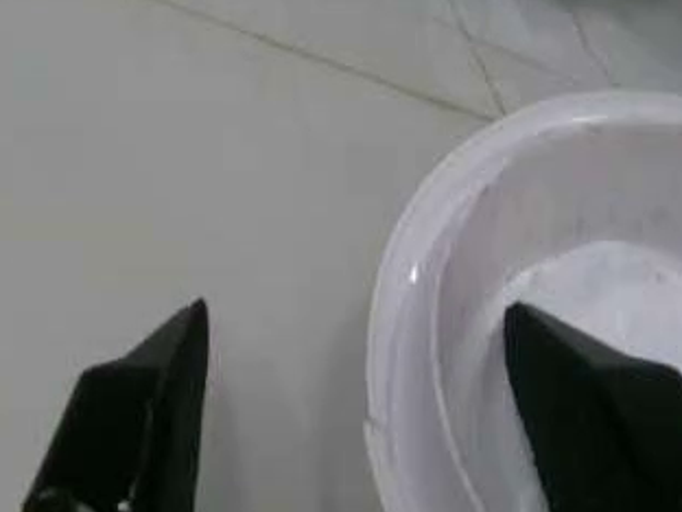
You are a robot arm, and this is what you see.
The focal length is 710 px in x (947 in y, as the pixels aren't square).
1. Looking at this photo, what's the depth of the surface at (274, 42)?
20.7 cm
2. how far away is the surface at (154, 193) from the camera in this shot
16.3 cm
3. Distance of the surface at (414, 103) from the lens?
19.5 cm
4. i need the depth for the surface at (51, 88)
18.2 cm
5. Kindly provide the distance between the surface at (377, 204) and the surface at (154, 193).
5.2 cm
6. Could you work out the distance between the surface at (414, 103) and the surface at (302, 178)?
4.0 cm
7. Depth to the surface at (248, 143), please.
17.8 cm
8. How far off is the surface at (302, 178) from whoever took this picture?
17.2 cm
